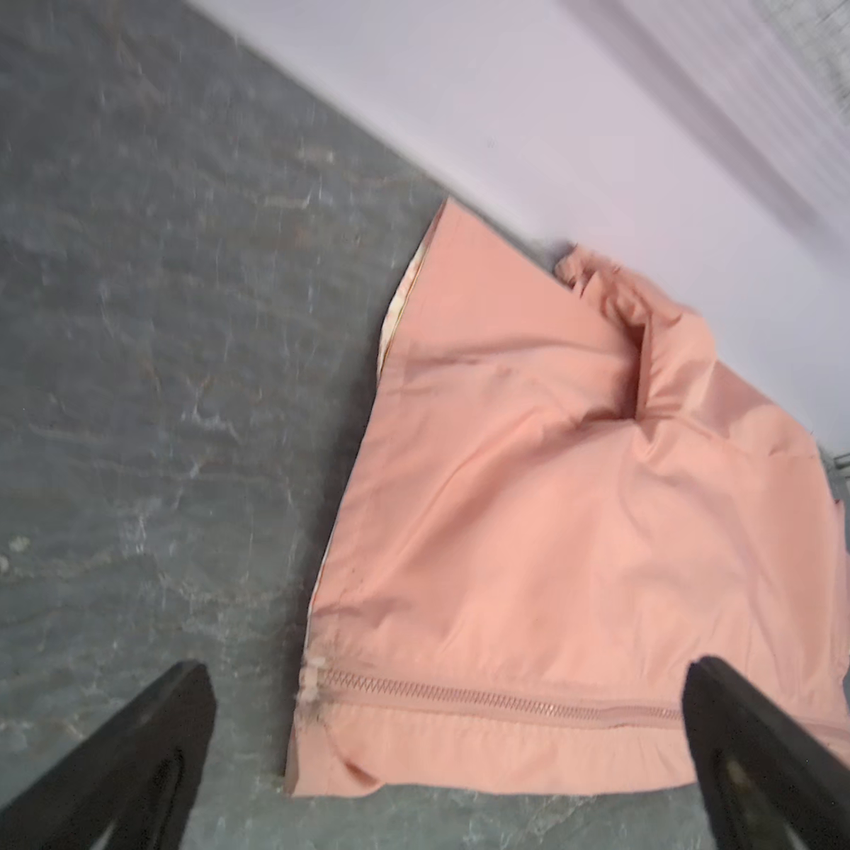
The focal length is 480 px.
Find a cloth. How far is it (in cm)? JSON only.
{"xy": [588, 520], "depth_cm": 34.5}
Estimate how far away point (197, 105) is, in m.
0.37
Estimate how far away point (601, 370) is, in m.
0.45
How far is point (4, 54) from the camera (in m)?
0.30
